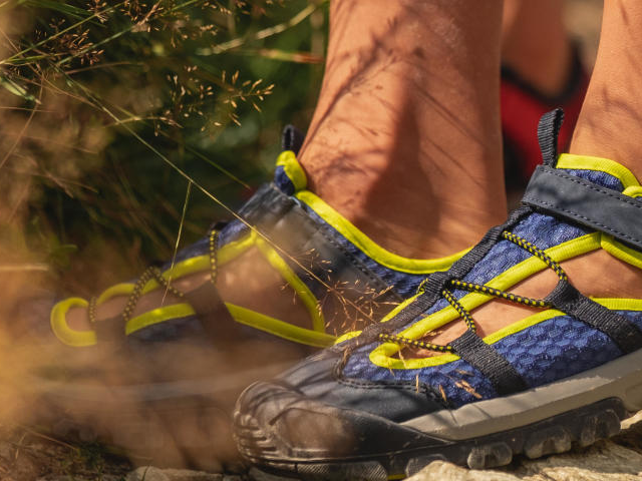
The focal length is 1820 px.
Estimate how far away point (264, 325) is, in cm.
59.3
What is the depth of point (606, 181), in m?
0.56
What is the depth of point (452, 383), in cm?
55.4
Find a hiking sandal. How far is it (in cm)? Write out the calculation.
Location: (213, 332)
Edges: (62, 420), (455, 255)
Span in pixels = sqrt((455 - 62)^2 + (420 - 255)^2) = 426 px
Actual span ≈ 13.9 cm
Distance = focal length * actual span / span in pixels = 1820 * 13.9 / 426 = 59.4 cm
